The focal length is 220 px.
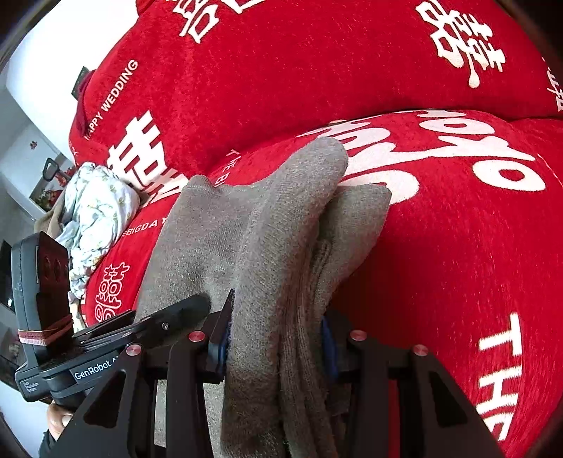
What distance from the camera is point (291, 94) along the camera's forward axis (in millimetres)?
316

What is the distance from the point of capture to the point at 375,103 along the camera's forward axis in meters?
0.295

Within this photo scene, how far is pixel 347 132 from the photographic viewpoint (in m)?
0.320

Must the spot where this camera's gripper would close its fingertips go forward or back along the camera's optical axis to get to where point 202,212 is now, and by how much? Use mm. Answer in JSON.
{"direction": "forward", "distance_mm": 73}

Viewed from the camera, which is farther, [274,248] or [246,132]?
[246,132]

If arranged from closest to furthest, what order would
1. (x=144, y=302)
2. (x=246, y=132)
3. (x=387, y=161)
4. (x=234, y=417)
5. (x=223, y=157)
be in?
(x=234, y=417) < (x=144, y=302) < (x=387, y=161) < (x=246, y=132) < (x=223, y=157)

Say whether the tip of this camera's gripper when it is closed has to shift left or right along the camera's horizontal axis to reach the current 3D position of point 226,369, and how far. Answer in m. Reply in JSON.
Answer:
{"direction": "left", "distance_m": 0.022}

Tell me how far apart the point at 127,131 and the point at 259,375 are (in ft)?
2.400

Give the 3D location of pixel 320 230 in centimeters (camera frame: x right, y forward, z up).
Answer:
(2.4, 11.9, 0.5)

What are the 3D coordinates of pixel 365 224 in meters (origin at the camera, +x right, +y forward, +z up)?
(0.052, 0.119, 0.009)

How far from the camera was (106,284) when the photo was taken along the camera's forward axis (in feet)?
1.454

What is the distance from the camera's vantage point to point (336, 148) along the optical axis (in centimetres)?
12.2

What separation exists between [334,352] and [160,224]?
0.529 m

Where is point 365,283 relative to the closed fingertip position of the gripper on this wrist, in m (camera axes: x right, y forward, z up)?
(0.067, 0.026, 0.003)

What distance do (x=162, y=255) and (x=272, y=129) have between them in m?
0.336

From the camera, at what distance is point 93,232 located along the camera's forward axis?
1.760 feet

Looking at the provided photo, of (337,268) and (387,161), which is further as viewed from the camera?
(387,161)

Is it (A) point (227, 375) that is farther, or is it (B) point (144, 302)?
(B) point (144, 302)

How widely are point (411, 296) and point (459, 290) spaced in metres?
0.040

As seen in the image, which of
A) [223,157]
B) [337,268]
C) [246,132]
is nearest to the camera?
[337,268]

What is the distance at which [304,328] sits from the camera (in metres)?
0.090

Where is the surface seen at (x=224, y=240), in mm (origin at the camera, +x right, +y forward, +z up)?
(-41, 169, 0)

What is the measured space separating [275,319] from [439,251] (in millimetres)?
142

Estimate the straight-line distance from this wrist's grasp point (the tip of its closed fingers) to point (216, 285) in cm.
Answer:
4.7

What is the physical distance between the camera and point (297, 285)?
0.100 m

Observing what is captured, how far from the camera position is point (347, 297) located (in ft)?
0.511

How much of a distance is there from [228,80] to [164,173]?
0.346 metres
